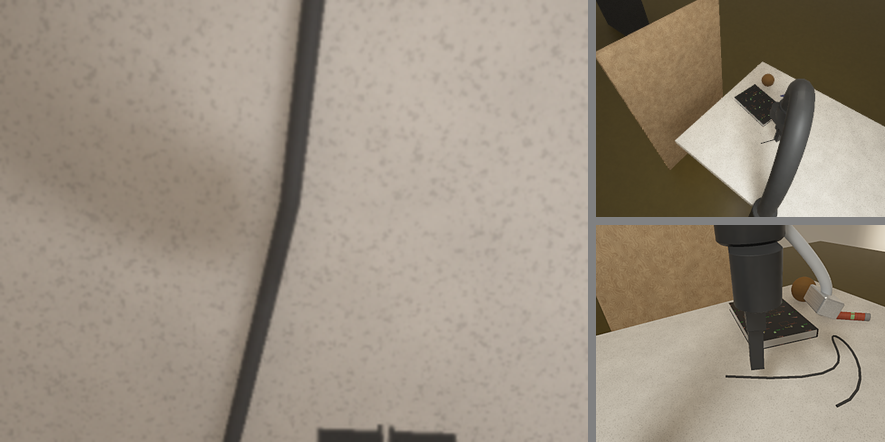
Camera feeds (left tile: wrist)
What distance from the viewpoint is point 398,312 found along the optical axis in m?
0.15

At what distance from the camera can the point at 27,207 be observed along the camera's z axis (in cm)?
14.5

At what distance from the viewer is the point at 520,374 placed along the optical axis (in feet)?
0.51

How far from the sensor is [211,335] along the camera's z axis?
0.515 ft

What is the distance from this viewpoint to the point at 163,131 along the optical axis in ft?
0.44

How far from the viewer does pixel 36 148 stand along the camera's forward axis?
138 millimetres

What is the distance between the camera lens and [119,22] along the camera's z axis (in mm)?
124

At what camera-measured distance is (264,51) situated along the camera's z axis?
0.410ft
